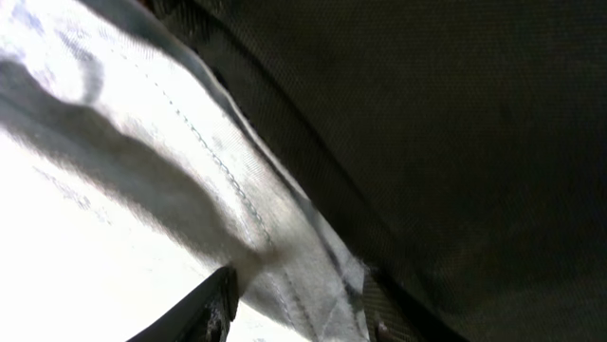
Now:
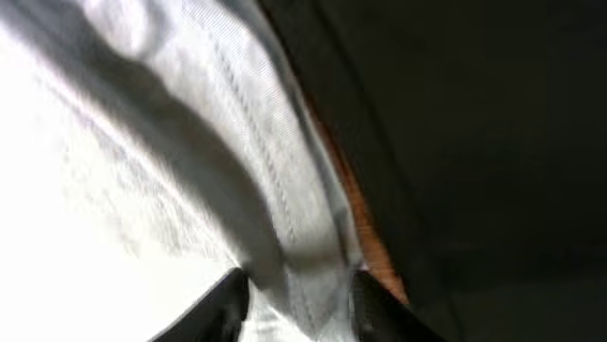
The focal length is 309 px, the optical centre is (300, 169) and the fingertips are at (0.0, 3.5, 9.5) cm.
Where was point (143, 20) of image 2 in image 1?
[78, 65]
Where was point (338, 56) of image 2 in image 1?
[264, 79]
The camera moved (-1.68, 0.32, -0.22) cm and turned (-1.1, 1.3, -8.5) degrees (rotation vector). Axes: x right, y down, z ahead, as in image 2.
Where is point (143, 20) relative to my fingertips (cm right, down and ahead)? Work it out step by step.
Same point in image 1: (78, 65)
Lens distortion: small
Corrected for the turn = (78, 65) rotated by (1.1, -1.3, 8.5) degrees = (84, 24)
Disparity in x = 84 − 143 = -59 px
Pixels from centre = 84 − 300 = -216 px
Depth = (focal length × move right − pixels from centre × move ahead) / disparity = (309 × (-1.68) − (-216) × (-0.22)) / (-59) = (-519.12 − 47.52) / (-59) = -566.64 / (-59) = 9.6 cm
Right of the camera = (x − centre x) × depth / focal length = (143 − 300) × 9.6 / 309 = -4.9 cm
Down from the camera = (y − centre y) × depth / focal length = (20 − 169) × 9.6 / 309 = -4.6 cm
Offset = (right, down, depth) − fingertips = (-4.9, -4.6, 9.6) − (0.0, 3.5, 9.5) = (-4.9, -8.1, 0.1) cm
Is that point where the fingertips would close? no
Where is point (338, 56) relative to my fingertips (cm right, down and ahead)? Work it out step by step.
Same point in image 1: (264, 79)
Lens distortion: small
Corrected for the turn = (264, 79) rotated by (1.1, -1.3, 8.5) degrees = (271, 67)
Disparity in x = 271 − 338 = -67 px
Pixels from centre = 271 − 300 = -29 px
Depth = (focal length × move right − pixels from centre × move ahead) / disparity = (309 × (-1.68) − (-29) × (-0.22)) / (-67) = (-519.12 − 6.38) / (-67) = -525.5 / (-67) = 7.8 cm
Right of the camera = (x − centre x) × depth / focal length = (338 − 300) × 7.8 / 309 = 1.0 cm
Down from the camera = (y − centre y) × depth / focal length = (56 − 169) × 7.8 / 309 = -2.9 cm
Offset = (right, down, depth) − fingertips = (1.0, -2.9, 7.8) − (0.0, 3.5, 9.5) = (1.0, -6.4, -1.7) cm
Is that point where the fingertips would close? no
